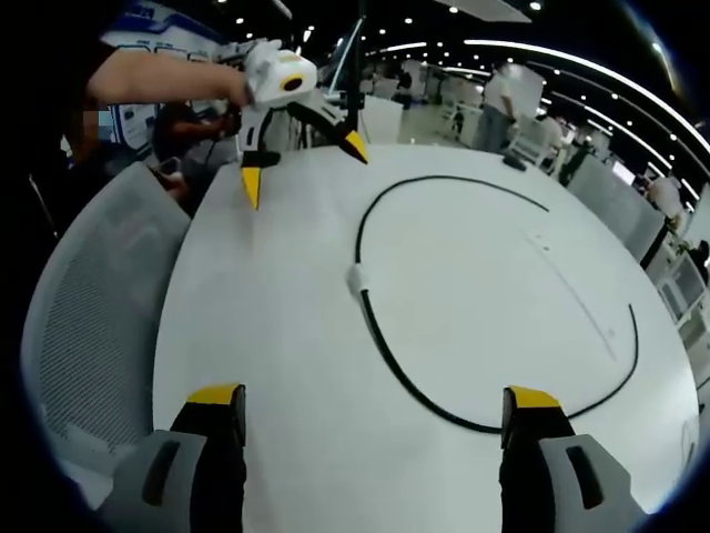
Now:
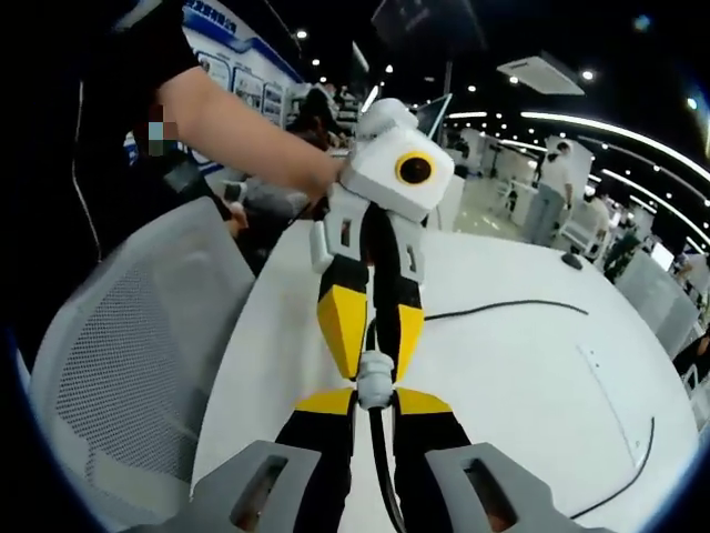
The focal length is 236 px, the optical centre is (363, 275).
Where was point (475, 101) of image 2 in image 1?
[413, 33]
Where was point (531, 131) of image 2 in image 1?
[476, 57]
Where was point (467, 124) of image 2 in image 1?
[407, 56]
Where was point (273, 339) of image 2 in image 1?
[207, 261]
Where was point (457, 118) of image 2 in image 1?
[396, 50]
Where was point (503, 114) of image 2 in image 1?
[444, 43]
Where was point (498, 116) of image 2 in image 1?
[439, 44]
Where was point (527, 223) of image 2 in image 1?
[475, 143]
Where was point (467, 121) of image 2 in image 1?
[407, 52]
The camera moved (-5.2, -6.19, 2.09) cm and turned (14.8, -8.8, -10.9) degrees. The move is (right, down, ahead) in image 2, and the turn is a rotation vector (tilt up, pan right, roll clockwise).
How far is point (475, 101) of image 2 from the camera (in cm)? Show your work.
Match in image 1: (413, 33)
Lens distortion: too large to triangulate
Depth by eye ≈ 403.7 cm
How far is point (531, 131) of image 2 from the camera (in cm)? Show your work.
Match in image 1: (476, 57)
Lens distortion: too large to triangulate
Depth by eye ≈ 363.0 cm
